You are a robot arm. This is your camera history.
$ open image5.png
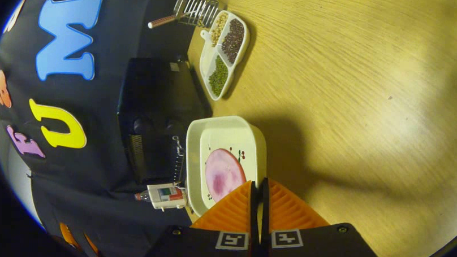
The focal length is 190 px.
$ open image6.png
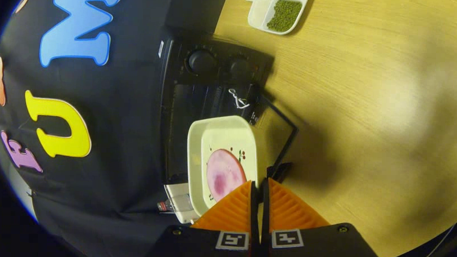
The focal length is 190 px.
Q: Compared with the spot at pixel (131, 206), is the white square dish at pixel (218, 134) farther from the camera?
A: no
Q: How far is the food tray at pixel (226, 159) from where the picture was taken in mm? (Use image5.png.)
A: 197 mm
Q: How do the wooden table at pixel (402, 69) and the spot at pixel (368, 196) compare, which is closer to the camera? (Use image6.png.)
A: the wooden table at pixel (402, 69)
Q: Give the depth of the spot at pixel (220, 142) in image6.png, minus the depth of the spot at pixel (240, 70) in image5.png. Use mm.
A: -57 mm
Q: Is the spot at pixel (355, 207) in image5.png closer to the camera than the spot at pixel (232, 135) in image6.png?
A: yes
